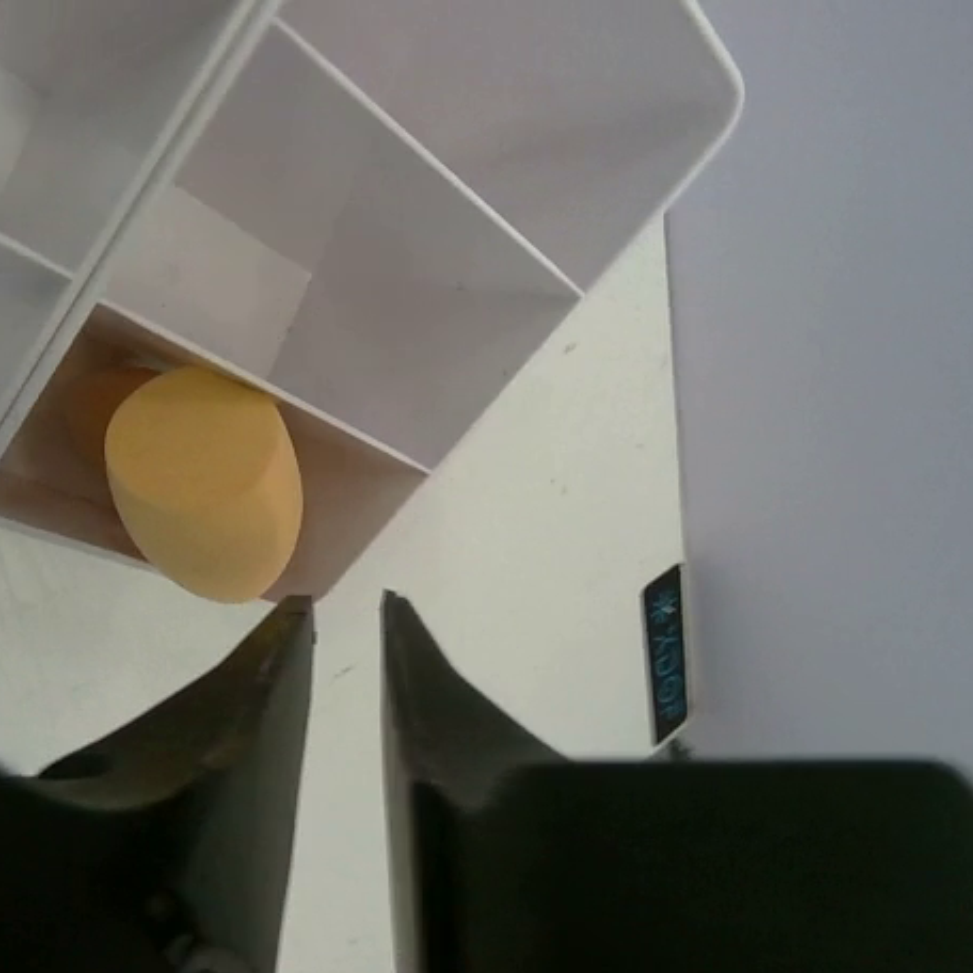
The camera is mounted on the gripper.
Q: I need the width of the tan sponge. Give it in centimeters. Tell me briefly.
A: Probably around 4.0 centimeters.
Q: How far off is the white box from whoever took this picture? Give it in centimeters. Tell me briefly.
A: 18.7 centimeters or so.
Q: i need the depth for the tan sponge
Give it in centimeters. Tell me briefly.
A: Approximately 17.5 centimeters.
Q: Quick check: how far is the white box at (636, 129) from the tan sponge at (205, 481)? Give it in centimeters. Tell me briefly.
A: 12.4 centimeters
